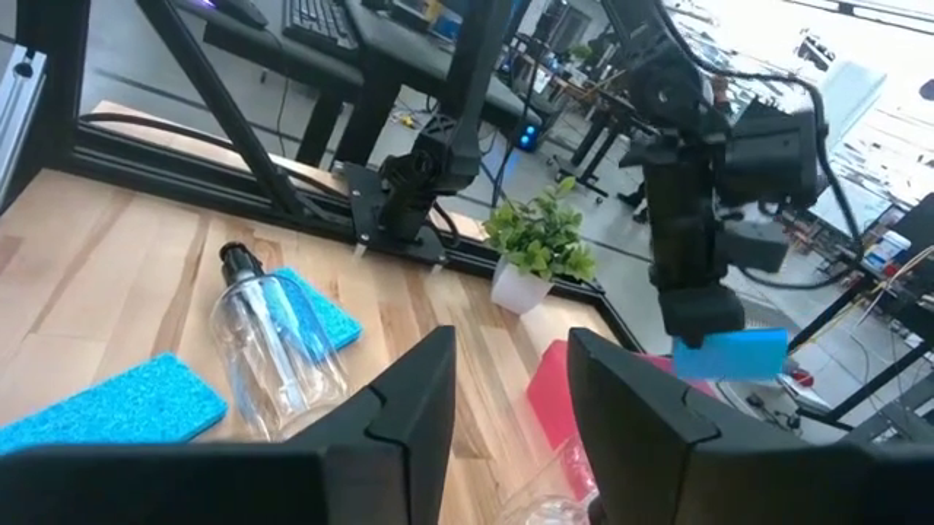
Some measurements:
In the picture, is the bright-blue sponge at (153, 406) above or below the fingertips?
below
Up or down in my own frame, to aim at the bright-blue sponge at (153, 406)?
down
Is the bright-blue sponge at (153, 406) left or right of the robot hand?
left
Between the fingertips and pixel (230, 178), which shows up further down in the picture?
the fingertips
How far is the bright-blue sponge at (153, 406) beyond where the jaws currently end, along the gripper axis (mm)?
155 millimeters
